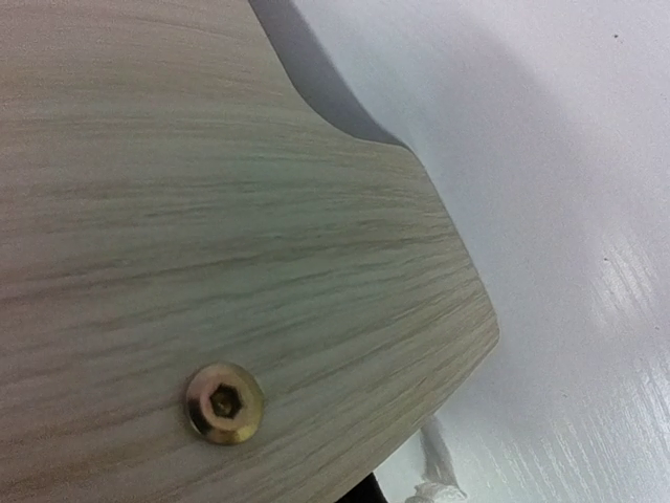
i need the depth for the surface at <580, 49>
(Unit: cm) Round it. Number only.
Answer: 8
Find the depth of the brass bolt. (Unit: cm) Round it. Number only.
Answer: 5
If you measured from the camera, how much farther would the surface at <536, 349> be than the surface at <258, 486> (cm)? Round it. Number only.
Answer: 6
